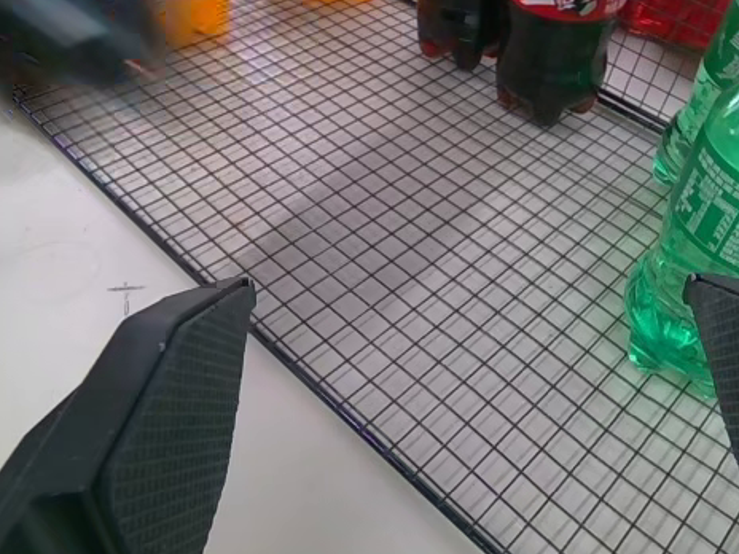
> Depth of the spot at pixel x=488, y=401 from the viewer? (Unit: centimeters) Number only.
23.9
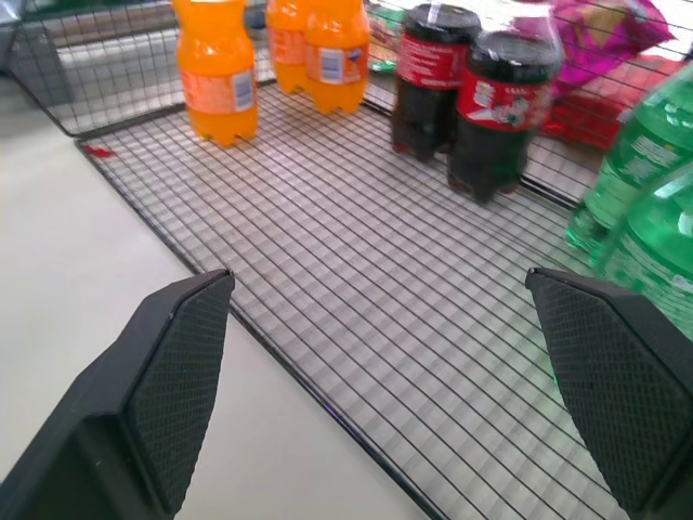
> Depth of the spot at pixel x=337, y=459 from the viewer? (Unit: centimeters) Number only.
19.8
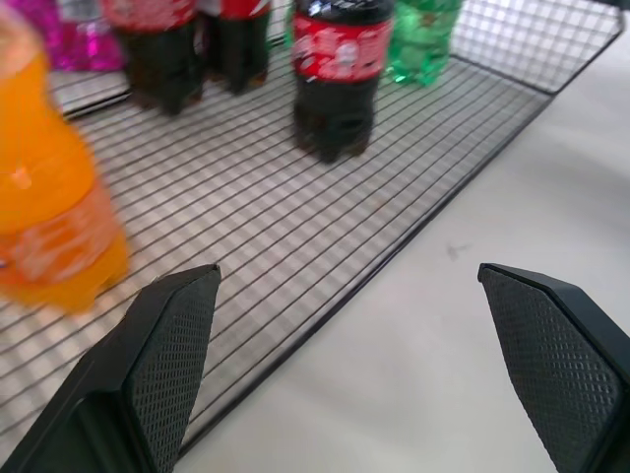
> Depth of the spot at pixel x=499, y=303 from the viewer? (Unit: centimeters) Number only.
9.4
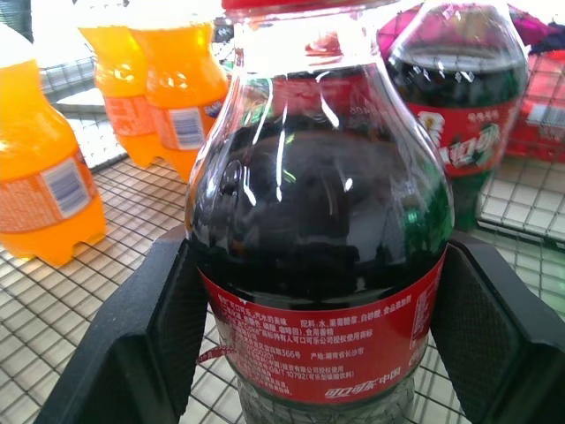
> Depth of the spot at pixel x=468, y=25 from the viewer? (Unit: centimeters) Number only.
14.0
